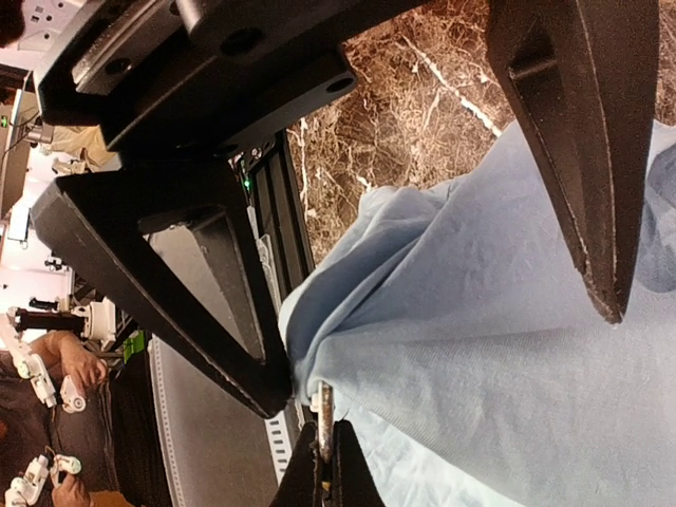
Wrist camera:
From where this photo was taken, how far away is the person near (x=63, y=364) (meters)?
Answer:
~0.745 meters
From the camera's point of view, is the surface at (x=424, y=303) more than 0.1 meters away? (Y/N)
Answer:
Y
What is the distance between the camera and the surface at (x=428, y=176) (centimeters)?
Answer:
~26.8 centimeters
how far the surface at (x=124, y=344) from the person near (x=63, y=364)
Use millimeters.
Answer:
~194 millimeters
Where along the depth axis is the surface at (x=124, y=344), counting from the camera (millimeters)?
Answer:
~903 millimeters
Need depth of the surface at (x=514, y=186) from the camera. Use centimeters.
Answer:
~19.2 centimeters
